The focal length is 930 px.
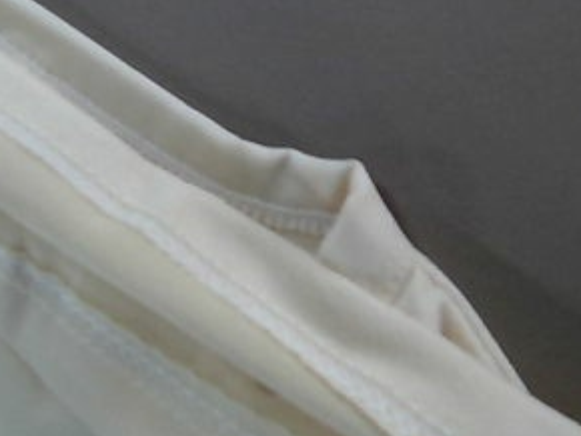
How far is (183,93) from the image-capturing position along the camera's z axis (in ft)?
0.649

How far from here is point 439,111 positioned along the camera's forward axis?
0.179 metres

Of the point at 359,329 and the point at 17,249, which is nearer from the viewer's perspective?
the point at 359,329

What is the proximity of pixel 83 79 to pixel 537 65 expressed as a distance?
9.7cm

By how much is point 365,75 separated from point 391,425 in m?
0.068

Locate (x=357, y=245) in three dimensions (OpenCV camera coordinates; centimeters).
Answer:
(1.3, 0.5, 18.1)

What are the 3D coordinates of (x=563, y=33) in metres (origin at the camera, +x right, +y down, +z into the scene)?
(0.051, -0.035, 0.170)

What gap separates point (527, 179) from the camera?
174 millimetres

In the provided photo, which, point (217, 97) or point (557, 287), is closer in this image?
point (557, 287)

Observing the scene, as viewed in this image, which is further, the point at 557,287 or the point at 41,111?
the point at 41,111

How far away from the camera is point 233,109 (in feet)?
0.637

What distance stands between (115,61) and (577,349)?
0.112 m

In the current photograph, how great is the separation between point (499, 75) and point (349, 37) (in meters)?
0.031

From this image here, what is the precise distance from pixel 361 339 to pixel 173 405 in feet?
0.133

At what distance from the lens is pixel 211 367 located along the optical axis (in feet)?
0.595

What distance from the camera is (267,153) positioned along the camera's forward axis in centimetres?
19.0

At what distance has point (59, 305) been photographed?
7.64 inches

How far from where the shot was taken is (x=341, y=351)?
17.3 cm

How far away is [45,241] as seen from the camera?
0.192 m

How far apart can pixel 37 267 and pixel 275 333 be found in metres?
0.055

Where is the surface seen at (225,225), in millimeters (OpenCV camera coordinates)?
(-13, 1, 186)
